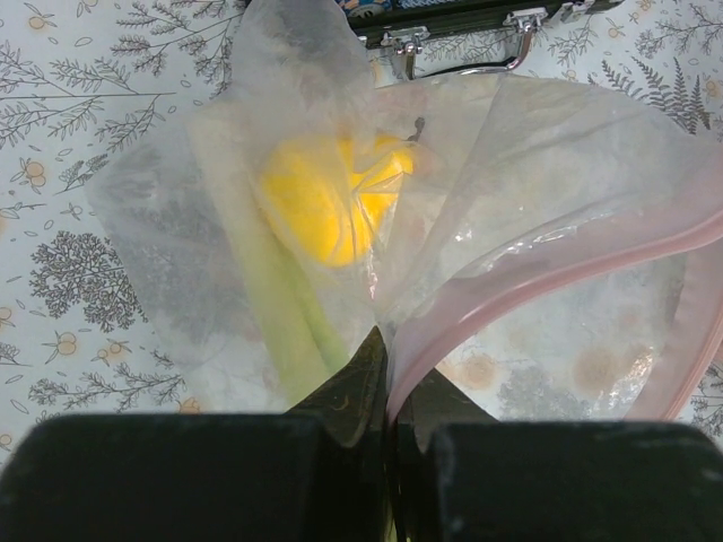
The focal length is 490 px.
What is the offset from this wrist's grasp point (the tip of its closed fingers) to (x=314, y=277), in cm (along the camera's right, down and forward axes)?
(-4.1, -1.6, 18.8)

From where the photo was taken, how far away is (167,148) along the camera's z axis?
0.350 meters

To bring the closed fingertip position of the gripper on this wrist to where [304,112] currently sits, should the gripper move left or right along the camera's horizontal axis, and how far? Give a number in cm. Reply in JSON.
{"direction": "left", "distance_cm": 4.8}

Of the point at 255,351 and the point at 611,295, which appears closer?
the point at 255,351

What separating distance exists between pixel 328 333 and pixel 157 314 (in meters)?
0.119

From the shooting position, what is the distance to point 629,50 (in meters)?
0.399

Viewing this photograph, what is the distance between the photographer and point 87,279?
1.126 feet

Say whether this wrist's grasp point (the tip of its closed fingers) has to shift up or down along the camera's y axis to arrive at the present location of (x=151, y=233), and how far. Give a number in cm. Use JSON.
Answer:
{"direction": "up", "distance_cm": 4.7}

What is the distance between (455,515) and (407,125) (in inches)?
13.29

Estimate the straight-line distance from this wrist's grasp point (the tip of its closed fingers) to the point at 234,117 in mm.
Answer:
248

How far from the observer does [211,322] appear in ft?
1.161

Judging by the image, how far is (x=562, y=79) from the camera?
0.390 metres

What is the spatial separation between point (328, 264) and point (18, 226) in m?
0.206

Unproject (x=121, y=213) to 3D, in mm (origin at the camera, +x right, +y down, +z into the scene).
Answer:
(-164, -39, 346)

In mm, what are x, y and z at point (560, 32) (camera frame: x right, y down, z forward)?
(166, -199, 391)

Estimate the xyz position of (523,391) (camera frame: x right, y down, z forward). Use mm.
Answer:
(133, 98, 385)

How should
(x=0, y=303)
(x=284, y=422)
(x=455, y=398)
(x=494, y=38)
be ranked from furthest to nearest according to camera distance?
(x=494, y=38) > (x=0, y=303) > (x=455, y=398) > (x=284, y=422)

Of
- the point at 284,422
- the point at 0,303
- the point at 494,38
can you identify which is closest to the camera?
the point at 284,422

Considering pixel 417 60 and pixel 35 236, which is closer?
pixel 35 236

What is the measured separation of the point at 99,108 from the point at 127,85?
24mm

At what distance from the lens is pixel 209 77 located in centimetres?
35.4

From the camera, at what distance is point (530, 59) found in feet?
1.270

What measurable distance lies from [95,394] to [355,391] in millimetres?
314

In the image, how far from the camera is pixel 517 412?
1.261 feet

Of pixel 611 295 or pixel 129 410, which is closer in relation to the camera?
pixel 129 410

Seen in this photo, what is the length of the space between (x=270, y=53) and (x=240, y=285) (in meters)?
0.163

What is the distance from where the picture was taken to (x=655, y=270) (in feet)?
1.314
